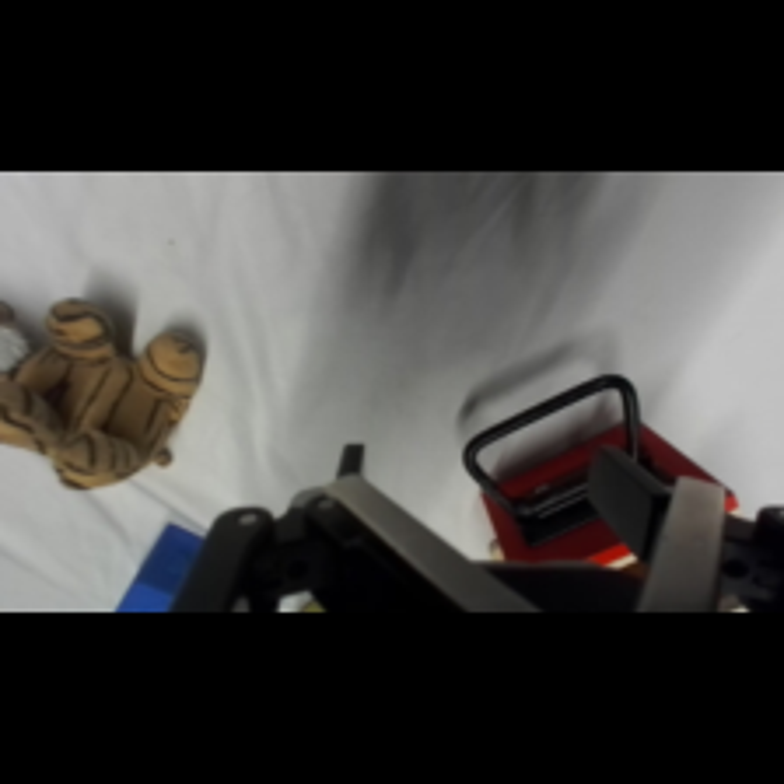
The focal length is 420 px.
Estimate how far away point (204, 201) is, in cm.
22.5
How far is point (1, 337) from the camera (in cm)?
21.8
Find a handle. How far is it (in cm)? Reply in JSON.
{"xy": [558, 425], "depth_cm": 29.6}
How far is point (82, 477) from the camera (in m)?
0.192
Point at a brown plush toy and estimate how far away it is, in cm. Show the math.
Position in the image: (96, 393)
Edges: (103, 309), (103, 484)
Size in pixels = 484 - 309 = 175 px
Physical size: about 9.0 cm
Distance = focal length * physical size / size in pixels = 420 * 9.0 / 175 = 21.6 cm
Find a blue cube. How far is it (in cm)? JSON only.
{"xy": [166, 568], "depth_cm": 28.3}
